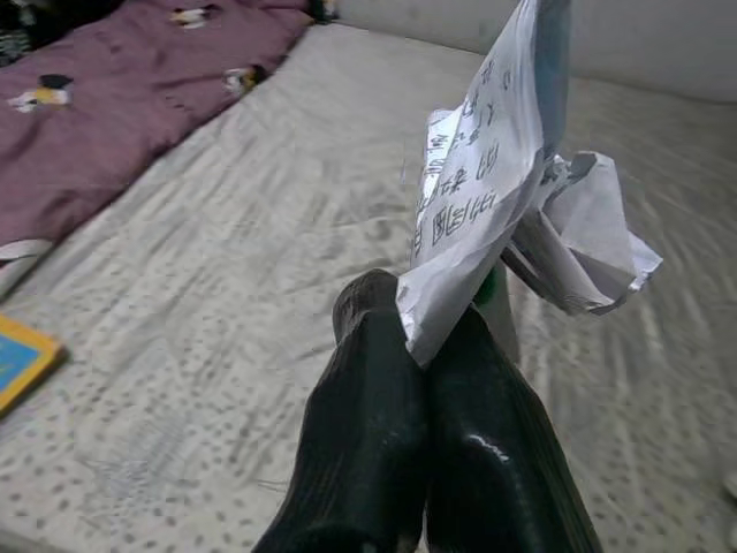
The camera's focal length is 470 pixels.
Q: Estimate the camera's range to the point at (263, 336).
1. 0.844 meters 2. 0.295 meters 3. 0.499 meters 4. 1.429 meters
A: 3
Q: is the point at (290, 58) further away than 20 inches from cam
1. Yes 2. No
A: 1
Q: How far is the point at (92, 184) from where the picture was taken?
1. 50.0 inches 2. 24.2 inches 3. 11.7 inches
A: 2
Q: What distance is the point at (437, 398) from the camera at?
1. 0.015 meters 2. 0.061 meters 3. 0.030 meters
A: 2
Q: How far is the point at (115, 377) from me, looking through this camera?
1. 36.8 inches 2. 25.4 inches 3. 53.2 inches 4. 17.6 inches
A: 4
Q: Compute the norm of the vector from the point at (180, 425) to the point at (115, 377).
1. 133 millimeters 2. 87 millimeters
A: 2
